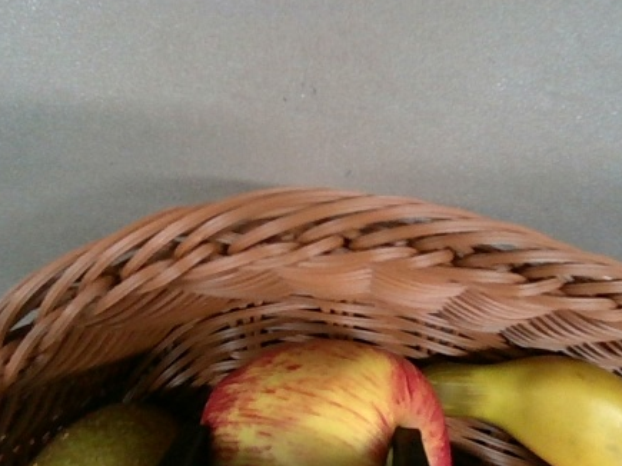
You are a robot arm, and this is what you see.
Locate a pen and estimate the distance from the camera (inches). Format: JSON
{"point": null, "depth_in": null}

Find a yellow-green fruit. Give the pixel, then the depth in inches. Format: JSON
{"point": [102, 453], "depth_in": 5.9}

